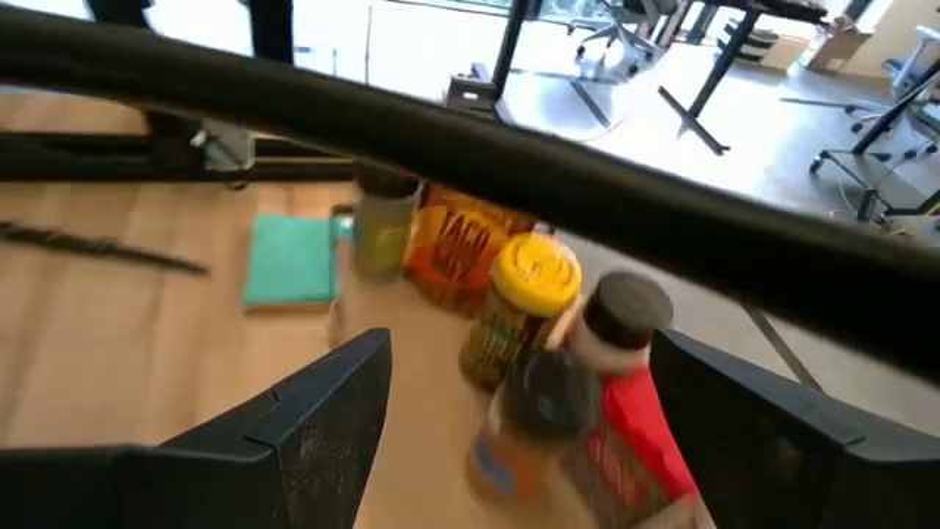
Operator: Judging by the image, how wide do you think the lid seen at (536, 269) is? Reply in plain English.
Robot: 47 millimetres wide.
